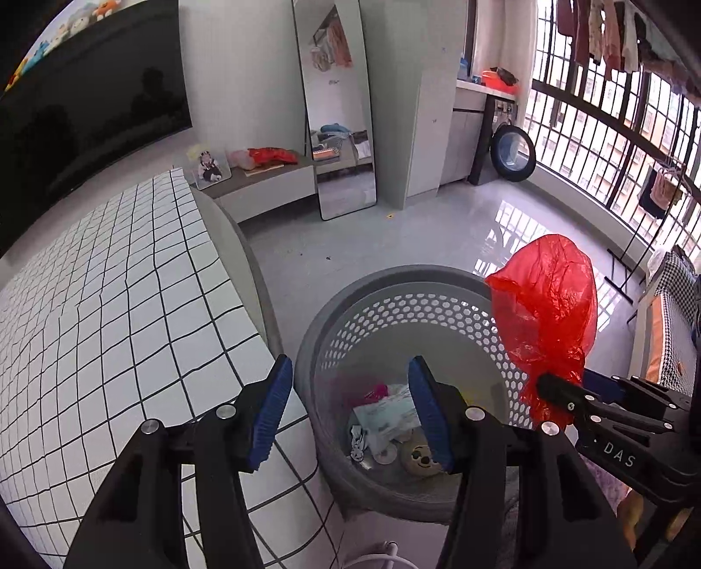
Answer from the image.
<question>I need to know: is the surface at 360,126 over 600 mm from the camera?</question>
<answer>yes</answer>
<question>I need to know: is the surface at 391,342 over 600 mm from the camera?</question>
<answer>no</answer>
<question>I need to know: is the surface at 463,286 over 630 mm from the camera?</question>
<answer>no</answer>
<question>I need to know: is the surface at 445,188 over 5000 mm from the camera?</question>
<answer>no</answer>
<question>I need to know: is the surface at 338,344 over 100 mm from the camera?</question>
<answer>yes</answer>
